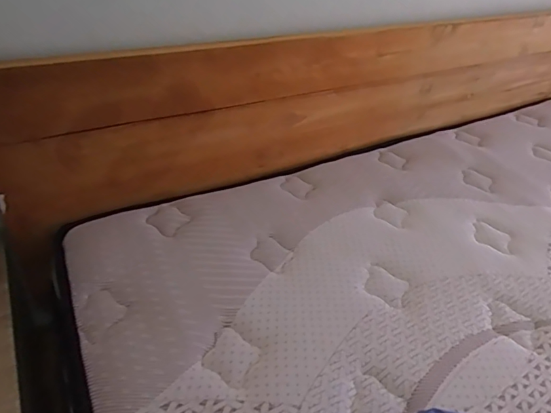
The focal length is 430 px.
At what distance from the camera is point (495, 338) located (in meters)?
0.67

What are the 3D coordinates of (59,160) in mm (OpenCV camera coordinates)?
(-371, -82, 771)

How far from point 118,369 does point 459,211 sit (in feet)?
2.23

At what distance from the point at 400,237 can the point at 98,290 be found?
527 millimetres

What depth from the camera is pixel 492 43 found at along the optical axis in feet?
3.58

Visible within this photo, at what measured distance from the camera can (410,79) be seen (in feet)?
3.36

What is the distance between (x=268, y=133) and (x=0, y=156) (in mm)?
481

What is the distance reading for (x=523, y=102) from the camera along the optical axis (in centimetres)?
130.3

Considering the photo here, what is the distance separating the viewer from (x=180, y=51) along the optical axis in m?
0.74

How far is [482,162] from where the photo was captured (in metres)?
1.04

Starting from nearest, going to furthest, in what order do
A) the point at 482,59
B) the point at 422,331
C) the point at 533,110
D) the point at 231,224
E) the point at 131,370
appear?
the point at 131,370
the point at 422,331
the point at 231,224
the point at 482,59
the point at 533,110

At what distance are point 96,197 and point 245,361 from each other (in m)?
0.44

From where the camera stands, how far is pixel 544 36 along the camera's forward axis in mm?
1166

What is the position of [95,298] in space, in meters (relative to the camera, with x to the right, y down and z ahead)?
(-0.270, 0.135, 0.692)

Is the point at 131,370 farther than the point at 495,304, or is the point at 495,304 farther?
the point at 495,304

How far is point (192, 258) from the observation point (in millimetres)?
755

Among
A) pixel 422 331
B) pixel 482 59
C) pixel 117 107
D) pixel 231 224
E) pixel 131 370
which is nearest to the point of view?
pixel 131 370

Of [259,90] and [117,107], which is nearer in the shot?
[117,107]

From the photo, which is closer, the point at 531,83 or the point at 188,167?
the point at 188,167

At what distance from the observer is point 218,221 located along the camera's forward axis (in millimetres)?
825

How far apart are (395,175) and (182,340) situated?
0.59 meters

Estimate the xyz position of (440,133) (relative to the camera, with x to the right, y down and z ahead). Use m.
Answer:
(0.447, -0.199, 1.140)

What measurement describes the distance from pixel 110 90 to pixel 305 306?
1.516 feet
